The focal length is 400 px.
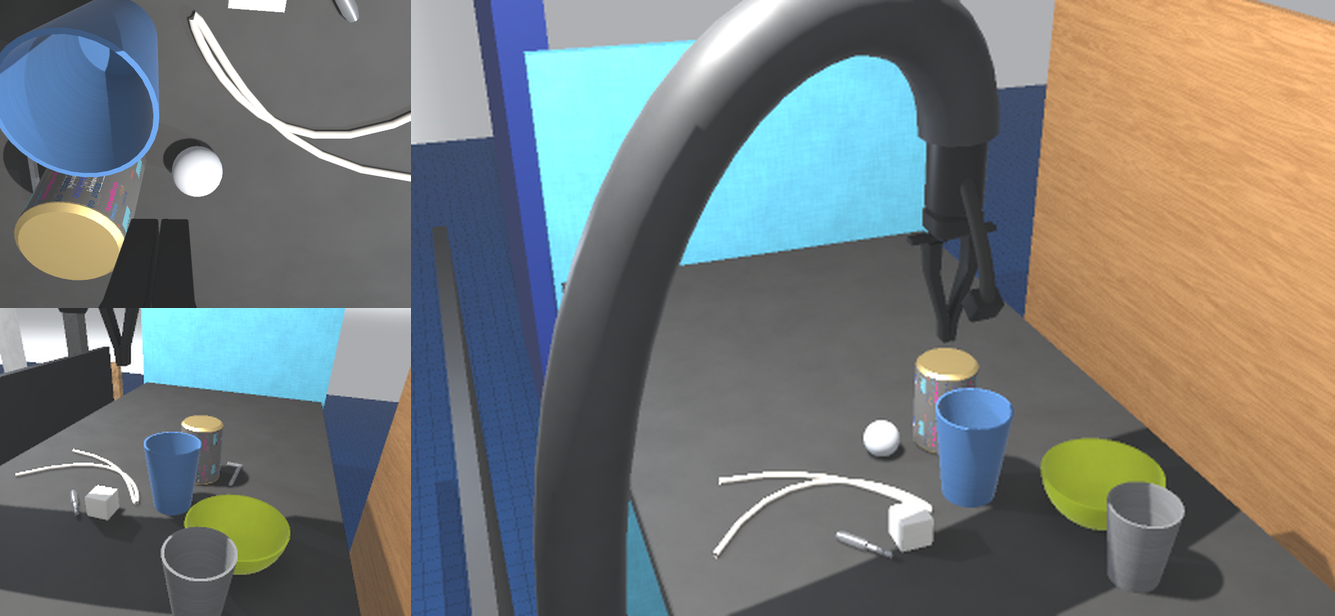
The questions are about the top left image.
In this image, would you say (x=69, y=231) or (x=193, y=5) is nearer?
(x=69, y=231)

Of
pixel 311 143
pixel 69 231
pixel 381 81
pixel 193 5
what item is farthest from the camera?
pixel 311 143

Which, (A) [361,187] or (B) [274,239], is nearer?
(A) [361,187]

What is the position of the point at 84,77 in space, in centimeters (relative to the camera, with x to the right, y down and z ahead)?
(-8.7, -5.5, 29.1)

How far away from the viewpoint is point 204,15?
0.288 m

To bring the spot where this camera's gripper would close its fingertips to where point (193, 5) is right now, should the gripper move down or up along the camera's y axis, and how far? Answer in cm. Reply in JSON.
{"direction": "up", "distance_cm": 12.6}

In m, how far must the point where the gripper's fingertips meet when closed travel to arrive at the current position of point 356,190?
0.321

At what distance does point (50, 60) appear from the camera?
25.7 centimetres

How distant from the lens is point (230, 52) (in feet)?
0.996

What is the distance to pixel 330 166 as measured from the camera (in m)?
0.364

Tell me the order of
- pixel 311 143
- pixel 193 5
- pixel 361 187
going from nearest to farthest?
1. pixel 193 5
2. pixel 311 143
3. pixel 361 187

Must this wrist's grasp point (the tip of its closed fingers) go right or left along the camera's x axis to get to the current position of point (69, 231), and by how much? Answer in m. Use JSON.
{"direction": "left", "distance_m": 0.076}

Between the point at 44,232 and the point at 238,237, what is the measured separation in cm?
21.1

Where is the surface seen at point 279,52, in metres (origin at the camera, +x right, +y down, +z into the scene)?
(0.056, -0.076, 0.304)

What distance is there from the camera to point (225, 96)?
0.325 m

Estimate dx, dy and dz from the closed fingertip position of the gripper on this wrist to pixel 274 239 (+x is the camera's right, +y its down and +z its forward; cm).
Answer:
(8.2, 6.7, 32.0)

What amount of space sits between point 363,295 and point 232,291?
152 mm

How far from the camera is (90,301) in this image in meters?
0.482

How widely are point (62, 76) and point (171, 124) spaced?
10.0 centimetres

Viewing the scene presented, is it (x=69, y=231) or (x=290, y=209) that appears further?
(x=290, y=209)

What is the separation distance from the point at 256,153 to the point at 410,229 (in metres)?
0.186

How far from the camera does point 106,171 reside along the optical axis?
0.229 meters

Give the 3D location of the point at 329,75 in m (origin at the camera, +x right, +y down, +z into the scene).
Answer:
(0.097, -0.061, 0.314)

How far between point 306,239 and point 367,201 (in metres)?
0.073

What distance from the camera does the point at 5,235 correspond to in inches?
16.51

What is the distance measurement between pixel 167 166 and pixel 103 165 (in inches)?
5.28

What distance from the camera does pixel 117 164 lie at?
0.757 feet
